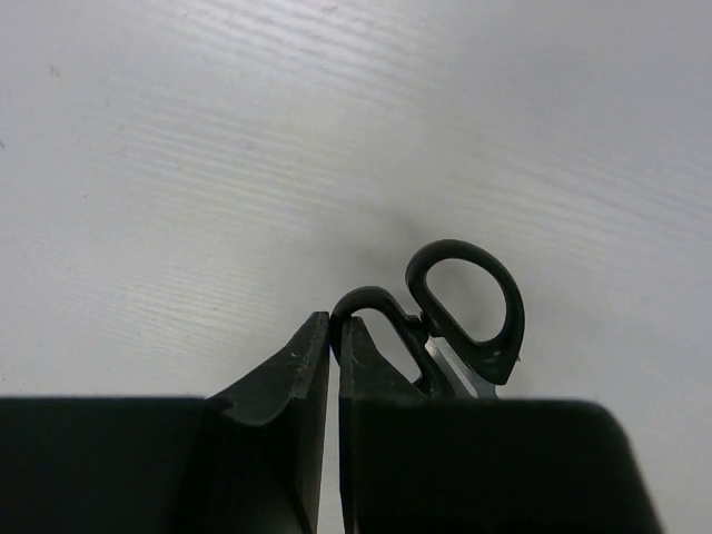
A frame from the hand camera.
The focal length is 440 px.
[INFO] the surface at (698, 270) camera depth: 19 cm
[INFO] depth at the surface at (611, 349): 20 cm
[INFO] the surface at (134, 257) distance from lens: 19 cm
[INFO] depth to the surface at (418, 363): 15 cm
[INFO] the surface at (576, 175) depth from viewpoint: 18 cm
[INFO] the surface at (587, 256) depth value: 19 cm
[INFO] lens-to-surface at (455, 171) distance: 18 cm
